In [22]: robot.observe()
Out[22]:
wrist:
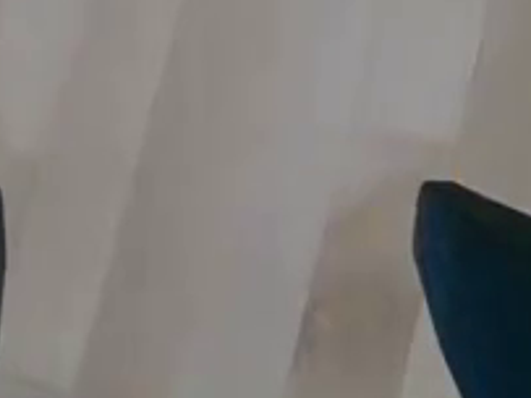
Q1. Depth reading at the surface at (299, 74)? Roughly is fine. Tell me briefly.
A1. Depth: 413 mm.

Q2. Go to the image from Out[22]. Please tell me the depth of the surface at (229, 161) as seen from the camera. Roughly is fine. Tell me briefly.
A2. That's 412 mm.

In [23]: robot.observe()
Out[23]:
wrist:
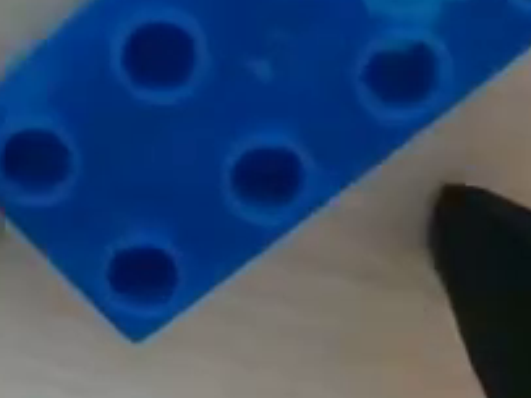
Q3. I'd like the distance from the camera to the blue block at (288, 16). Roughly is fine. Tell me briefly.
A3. Roughly 86 mm.

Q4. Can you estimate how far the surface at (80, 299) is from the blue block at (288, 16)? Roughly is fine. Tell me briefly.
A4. 52 mm

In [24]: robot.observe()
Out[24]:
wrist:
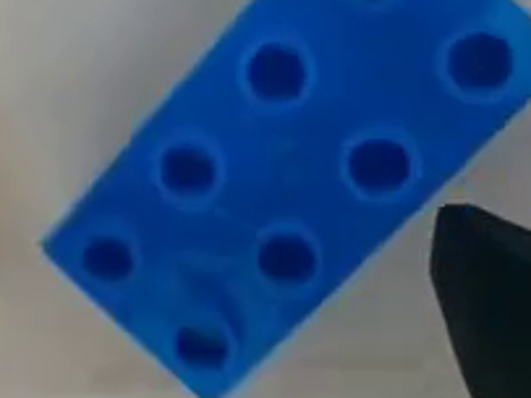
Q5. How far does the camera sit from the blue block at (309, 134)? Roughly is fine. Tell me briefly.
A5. Approximately 104 mm.

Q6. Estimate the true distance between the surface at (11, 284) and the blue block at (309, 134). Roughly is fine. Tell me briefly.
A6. Roughly 65 mm.

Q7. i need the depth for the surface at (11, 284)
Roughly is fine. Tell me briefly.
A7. That's 142 mm.

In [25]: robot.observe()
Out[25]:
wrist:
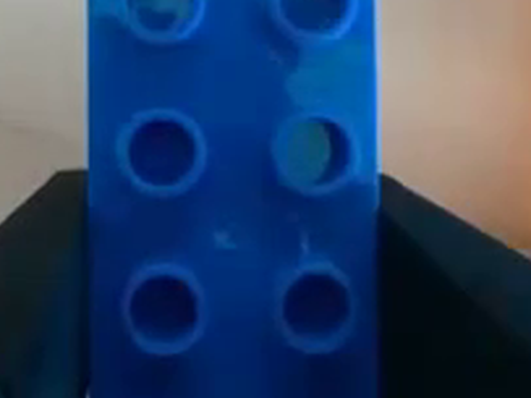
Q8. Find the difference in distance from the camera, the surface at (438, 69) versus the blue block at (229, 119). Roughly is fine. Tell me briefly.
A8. The surface at (438, 69) sits 116 mm further back.

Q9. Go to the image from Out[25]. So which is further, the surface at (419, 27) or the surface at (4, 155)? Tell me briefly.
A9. The farther one is the surface at (419, 27).

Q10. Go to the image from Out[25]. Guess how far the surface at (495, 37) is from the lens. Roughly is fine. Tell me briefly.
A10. It's roughly 211 mm from the lens.

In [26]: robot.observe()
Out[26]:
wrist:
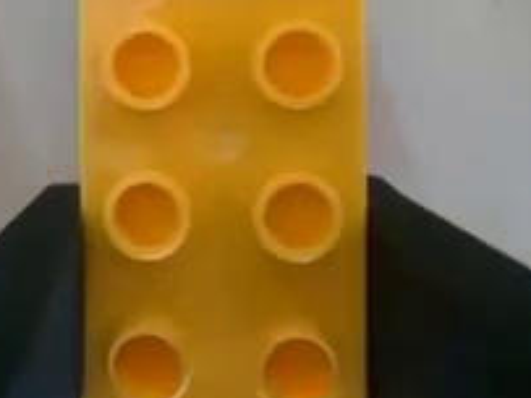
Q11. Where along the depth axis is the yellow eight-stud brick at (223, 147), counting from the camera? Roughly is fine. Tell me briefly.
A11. Looks like 95 mm.

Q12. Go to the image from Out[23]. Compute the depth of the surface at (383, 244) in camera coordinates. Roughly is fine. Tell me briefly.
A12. Depth: 118 mm.

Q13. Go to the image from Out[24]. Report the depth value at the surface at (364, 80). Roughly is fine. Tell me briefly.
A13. The depth is 102 mm.

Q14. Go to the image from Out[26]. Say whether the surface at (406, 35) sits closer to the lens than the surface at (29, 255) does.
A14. Nope

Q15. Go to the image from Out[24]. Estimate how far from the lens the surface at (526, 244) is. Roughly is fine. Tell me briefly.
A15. Roughly 97 mm.

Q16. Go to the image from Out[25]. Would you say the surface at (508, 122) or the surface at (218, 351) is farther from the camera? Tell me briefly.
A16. The farther one is the surface at (508, 122).

